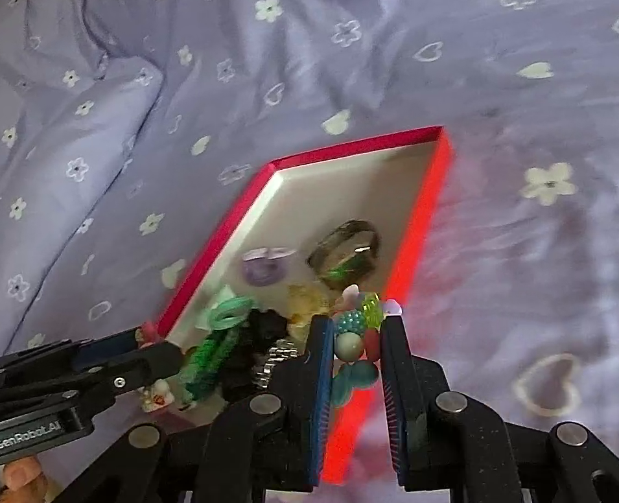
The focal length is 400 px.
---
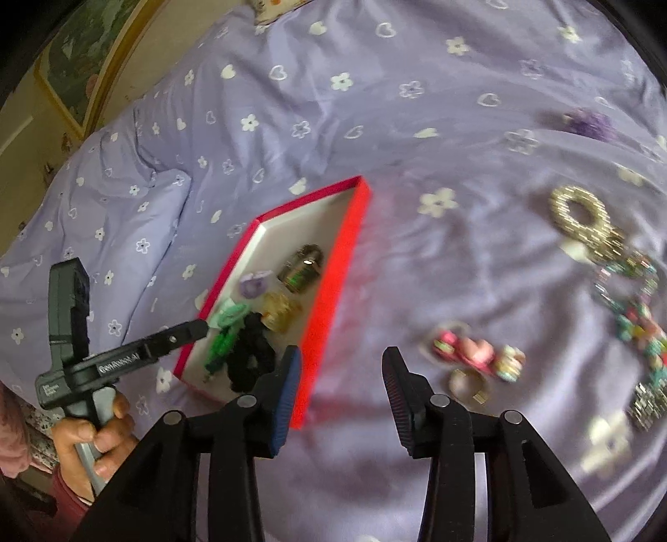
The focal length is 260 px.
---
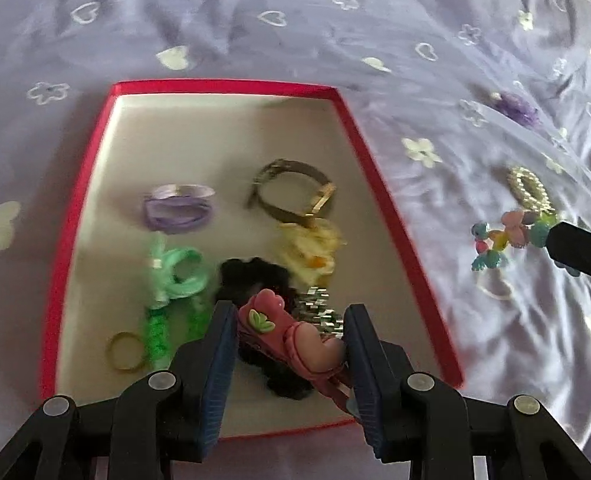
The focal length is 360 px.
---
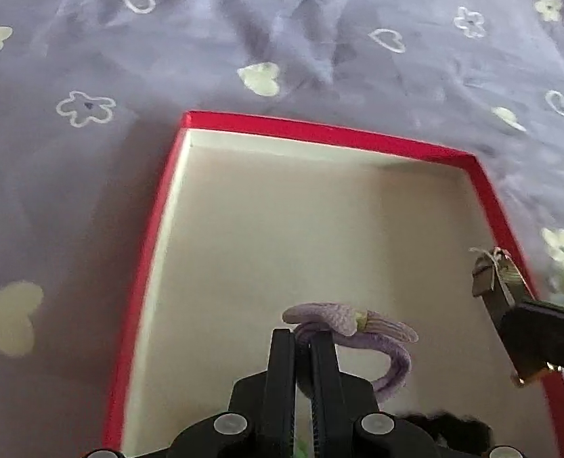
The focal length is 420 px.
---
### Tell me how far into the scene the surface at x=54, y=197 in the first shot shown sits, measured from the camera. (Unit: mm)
621 millimetres.

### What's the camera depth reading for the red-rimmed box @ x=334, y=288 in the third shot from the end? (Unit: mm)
222 millimetres.

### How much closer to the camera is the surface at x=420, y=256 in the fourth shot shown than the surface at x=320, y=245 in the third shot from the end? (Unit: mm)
56 millimetres.

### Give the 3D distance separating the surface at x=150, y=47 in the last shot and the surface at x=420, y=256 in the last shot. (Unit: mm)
265 millimetres.

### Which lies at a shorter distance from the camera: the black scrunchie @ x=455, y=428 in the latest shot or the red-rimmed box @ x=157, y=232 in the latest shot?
The black scrunchie.

